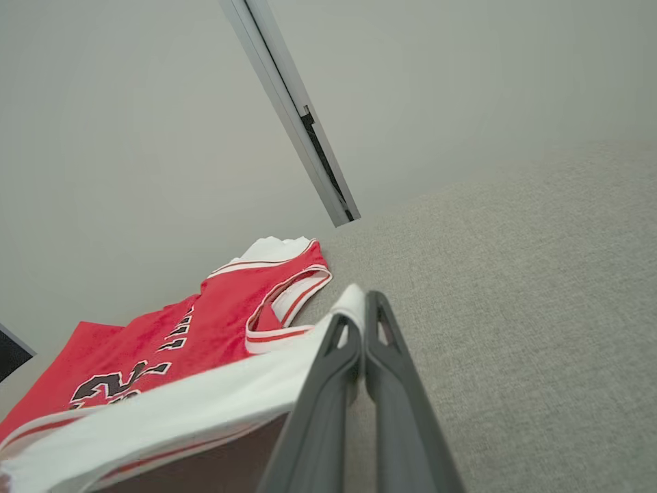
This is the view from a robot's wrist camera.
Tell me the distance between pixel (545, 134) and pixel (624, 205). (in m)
0.48 m.
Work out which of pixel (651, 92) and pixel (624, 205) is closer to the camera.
Pixel (624, 205).
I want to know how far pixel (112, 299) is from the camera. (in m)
0.90 m.
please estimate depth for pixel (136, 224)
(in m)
0.81 m.
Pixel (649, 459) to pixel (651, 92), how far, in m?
0.77 m.
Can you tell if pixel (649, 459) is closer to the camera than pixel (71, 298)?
Yes.
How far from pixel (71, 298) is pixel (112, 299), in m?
0.11 m.
